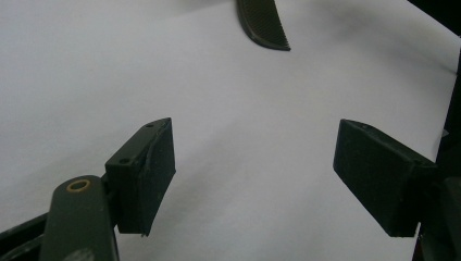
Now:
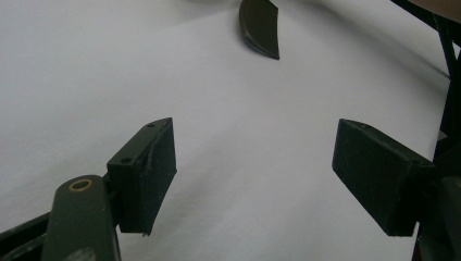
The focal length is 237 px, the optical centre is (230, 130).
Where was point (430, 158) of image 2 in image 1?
[433, 157]
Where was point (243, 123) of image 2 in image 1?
[245, 117]
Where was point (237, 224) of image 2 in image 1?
[238, 219]
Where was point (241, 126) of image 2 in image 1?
[243, 120]
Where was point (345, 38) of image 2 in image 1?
[350, 32]
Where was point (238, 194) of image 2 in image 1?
[239, 189]
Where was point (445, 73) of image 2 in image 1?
[451, 69]
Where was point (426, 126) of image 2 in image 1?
[431, 123]
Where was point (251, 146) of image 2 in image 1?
[253, 140]
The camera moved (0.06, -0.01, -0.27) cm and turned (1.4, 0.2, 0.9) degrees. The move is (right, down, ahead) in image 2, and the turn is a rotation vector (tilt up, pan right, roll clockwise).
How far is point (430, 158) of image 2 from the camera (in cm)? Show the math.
Same point in image 1: (433, 157)
Lens distortion: small
Corrected for the turn = (433, 157) rotated by (-1.4, -0.2, -0.9) degrees = (433, 160)
Shift in x = 433 - 430 = 3 px, too small to triangulate
Depth by eye: about 23.9 cm
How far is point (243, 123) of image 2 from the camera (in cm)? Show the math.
Same point in image 1: (245, 117)
Lens distortion: small
Corrected for the turn = (245, 117) rotated by (-1.4, -0.2, -0.9) degrees = (244, 123)
Shift in x = 244 - 243 = 1 px, too small to triangulate
Depth by eye: about 18.7 cm
